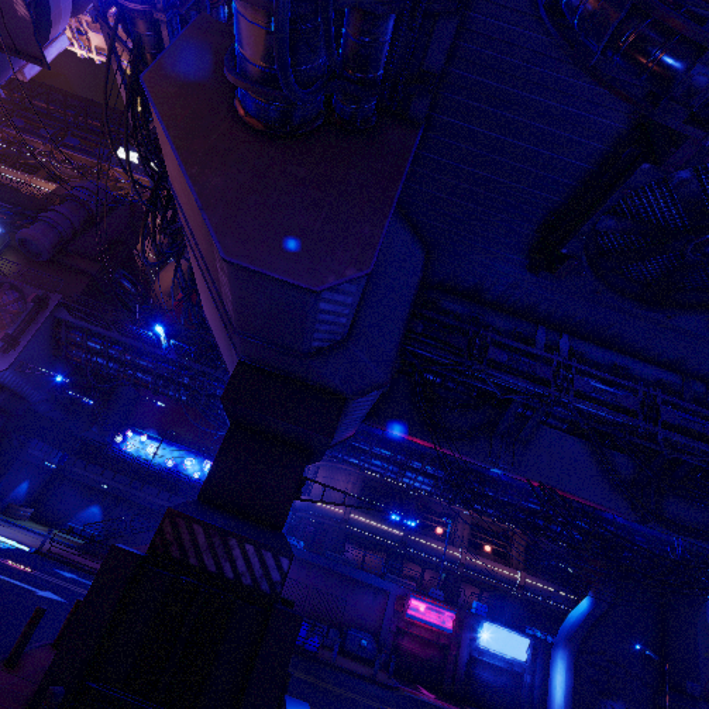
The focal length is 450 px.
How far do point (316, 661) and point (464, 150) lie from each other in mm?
25149

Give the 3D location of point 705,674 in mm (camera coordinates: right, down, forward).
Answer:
(20715, 18789, 28965)

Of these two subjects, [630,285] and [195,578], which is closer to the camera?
[195,578]

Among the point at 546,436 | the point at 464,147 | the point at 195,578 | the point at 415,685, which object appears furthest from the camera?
the point at 415,685

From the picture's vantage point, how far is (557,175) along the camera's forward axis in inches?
404

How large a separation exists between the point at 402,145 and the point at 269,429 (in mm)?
7237

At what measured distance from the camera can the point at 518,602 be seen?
1520 inches

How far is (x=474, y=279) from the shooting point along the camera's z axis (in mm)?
14279

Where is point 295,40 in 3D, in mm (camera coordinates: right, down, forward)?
(-990, -5261, 7149)

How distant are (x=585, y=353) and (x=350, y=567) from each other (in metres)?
23.7

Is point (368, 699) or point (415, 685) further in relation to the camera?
point (415, 685)

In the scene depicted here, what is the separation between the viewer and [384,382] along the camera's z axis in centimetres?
1172

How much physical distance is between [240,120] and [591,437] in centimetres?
1466

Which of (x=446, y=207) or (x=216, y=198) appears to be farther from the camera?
(x=446, y=207)

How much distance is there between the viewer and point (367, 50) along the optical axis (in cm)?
768

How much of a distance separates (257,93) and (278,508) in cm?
884

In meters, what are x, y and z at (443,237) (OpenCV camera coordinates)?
(2.57, -3.44, 13.03)

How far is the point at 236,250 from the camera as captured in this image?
7.54 m

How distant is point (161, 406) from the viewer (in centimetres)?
4724

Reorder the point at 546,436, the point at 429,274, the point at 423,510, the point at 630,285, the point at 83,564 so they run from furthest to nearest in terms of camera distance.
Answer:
the point at 423,510 → the point at 83,564 → the point at 546,436 → the point at 429,274 → the point at 630,285

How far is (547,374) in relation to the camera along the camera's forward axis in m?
12.8

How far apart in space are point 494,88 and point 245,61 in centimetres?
493

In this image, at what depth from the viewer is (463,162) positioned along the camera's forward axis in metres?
10.6
